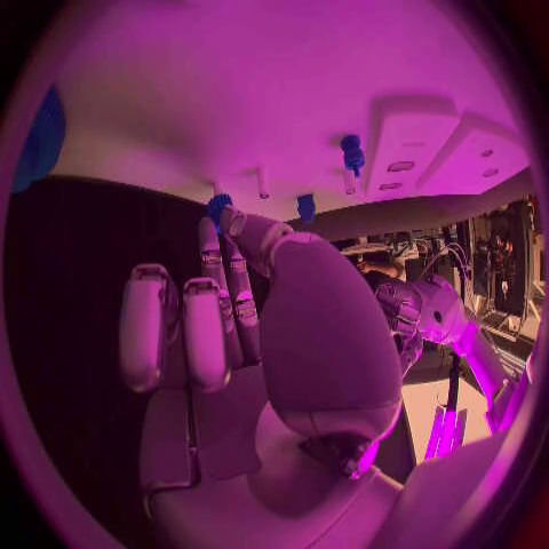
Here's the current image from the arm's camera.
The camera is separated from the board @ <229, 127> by 6.8 cm.
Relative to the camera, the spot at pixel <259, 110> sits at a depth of 6.0 cm.
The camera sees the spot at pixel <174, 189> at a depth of 11.0 cm.
